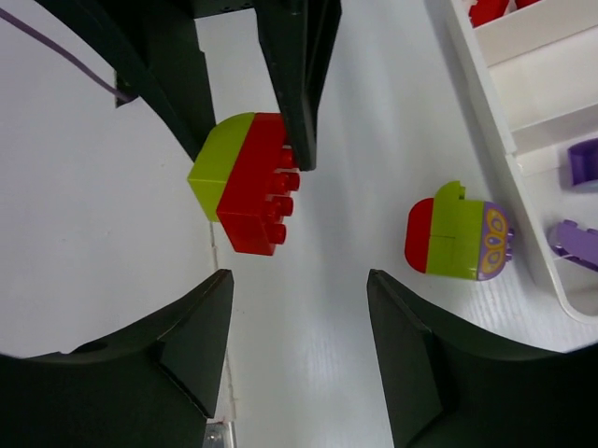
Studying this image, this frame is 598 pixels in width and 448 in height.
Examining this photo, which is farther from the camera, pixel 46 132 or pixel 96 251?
pixel 46 132

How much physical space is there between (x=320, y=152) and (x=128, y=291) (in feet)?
0.93

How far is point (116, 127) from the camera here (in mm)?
496

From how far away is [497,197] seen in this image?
1.028ft

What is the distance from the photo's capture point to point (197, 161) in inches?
6.55

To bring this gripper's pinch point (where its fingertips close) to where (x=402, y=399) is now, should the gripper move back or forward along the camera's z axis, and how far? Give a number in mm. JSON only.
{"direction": "back", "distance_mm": 40}

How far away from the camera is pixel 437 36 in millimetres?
355

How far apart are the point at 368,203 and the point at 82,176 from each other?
0.40m

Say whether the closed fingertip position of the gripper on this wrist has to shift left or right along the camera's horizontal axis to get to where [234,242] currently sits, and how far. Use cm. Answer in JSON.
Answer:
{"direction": "left", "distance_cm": 2.9}

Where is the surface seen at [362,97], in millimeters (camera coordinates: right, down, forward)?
(57, -134, 374)

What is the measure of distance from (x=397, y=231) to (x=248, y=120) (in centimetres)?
20.5

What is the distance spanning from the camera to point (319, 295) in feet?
1.18

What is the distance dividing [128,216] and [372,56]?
345 millimetres

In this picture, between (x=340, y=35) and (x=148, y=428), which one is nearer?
(x=148, y=428)

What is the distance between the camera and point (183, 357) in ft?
0.31

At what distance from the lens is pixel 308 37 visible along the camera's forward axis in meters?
0.15

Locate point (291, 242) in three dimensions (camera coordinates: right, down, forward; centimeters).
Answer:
(-1.4, 1.4, 37.8)

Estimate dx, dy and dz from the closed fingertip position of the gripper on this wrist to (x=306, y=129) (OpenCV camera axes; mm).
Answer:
(3, -64, 9)

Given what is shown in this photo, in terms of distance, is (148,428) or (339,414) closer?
(148,428)

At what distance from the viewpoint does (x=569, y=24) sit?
0.29 metres

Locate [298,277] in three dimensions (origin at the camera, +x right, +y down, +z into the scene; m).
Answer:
(-0.007, 0.049, 0.370)

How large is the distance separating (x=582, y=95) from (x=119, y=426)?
1.242 feet

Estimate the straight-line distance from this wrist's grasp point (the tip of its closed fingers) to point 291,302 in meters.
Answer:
0.23

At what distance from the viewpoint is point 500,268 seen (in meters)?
0.28

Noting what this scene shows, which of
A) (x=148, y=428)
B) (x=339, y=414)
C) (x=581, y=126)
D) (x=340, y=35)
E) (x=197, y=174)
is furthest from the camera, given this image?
(x=340, y=35)

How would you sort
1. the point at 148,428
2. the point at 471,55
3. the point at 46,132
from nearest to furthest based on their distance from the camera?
the point at 148,428 < the point at 471,55 < the point at 46,132

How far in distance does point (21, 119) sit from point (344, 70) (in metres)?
0.53
